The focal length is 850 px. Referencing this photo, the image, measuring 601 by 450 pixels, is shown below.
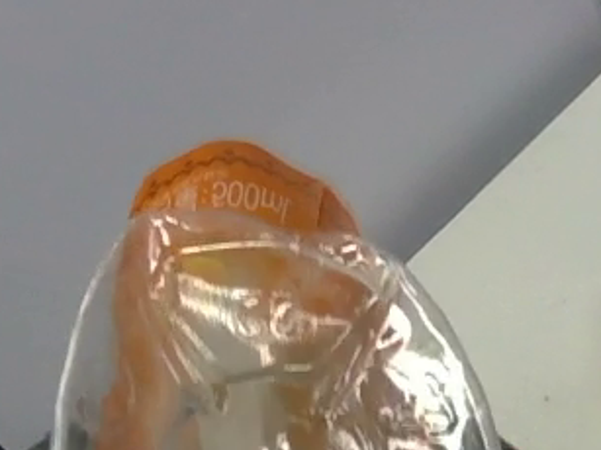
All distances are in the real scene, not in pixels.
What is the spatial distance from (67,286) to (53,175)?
100mm

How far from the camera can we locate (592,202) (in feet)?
2.474

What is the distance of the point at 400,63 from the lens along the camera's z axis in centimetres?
84.2

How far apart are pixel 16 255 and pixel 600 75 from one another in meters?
0.639

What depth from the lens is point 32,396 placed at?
758 mm

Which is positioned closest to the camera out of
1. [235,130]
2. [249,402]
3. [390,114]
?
[249,402]

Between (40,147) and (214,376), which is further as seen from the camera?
(40,147)

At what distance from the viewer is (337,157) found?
83.6 cm

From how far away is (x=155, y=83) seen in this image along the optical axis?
2.435 ft

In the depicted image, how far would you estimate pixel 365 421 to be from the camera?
9.2cm

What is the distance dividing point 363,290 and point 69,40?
2.141 feet

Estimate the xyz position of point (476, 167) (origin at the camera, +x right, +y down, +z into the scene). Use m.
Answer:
(0.185, -0.059, 0.910)

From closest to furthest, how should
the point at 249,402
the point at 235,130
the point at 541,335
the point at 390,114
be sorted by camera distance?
the point at 249,402, the point at 541,335, the point at 235,130, the point at 390,114

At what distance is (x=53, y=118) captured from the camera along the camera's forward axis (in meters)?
0.712

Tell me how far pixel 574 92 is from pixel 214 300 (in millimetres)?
912

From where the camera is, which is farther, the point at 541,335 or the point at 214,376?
the point at 541,335

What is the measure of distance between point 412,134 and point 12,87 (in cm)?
38.4

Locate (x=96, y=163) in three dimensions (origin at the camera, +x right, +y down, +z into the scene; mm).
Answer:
(-174, -51, 736)

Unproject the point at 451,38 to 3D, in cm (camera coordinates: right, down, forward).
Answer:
(14.7, -18.1, 85.9)

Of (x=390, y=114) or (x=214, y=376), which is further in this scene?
(x=390, y=114)

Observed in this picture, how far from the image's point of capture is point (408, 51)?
843mm

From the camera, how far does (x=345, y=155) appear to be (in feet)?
2.754
